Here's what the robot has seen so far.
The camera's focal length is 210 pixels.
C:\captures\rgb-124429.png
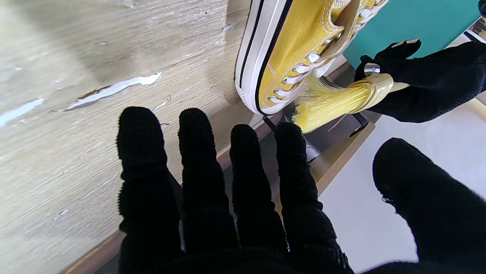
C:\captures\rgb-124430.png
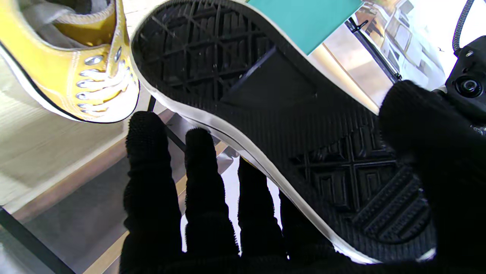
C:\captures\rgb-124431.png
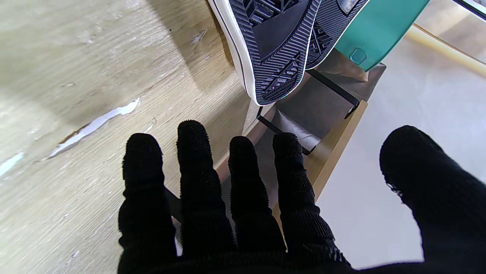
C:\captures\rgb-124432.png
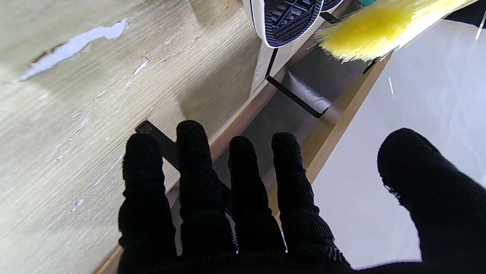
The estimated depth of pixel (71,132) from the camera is 13.9 cm.
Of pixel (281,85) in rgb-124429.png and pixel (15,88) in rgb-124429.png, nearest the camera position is pixel (15,88) in rgb-124429.png.
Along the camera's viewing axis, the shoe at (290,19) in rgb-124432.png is 17.5 cm out.
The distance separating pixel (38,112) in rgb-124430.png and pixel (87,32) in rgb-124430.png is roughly 16.5 cm.
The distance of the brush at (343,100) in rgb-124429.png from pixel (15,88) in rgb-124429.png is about 22.9 cm.
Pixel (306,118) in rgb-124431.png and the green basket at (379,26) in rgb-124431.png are 28.3 cm apart.
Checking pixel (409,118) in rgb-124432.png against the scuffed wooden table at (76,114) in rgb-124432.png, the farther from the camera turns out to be pixel (409,118) in rgb-124432.png.
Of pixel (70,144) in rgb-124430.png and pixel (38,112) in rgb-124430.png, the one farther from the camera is pixel (70,144) in rgb-124430.png.
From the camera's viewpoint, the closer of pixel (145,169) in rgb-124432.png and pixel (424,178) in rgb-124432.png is pixel (424,178) in rgb-124432.png.
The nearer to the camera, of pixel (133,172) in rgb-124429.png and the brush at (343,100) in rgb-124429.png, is pixel (133,172) in rgb-124429.png.
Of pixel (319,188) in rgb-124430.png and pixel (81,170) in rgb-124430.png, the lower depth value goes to pixel (319,188) in rgb-124430.png.
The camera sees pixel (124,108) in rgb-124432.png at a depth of 16.6 cm.
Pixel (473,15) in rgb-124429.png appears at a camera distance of 34.4 cm.
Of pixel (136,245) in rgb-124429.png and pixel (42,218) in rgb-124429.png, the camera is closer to pixel (136,245) in rgb-124429.png.
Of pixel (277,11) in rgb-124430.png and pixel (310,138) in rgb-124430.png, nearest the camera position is pixel (310,138) in rgb-124430.png.
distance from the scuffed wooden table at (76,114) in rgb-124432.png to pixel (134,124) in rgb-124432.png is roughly 5.9 cm
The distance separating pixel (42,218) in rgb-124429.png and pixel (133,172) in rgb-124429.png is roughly 18.3 cm.
